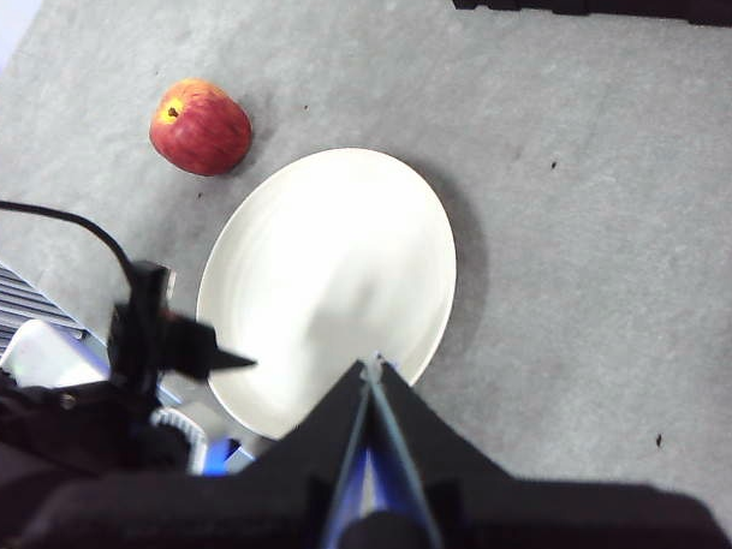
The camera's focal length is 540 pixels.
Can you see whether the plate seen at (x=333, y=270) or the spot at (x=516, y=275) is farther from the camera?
The farther one is the plate seen at (x=333, y=270).
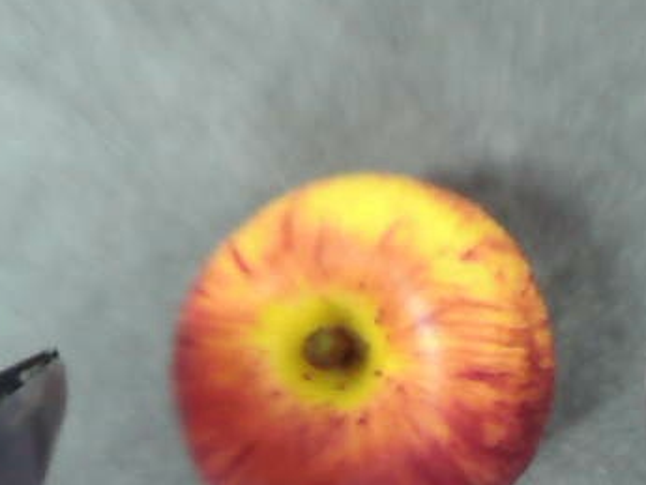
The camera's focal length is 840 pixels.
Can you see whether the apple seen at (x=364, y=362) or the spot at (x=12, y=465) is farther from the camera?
The farther one is the apple seen at (x=364, y=362).
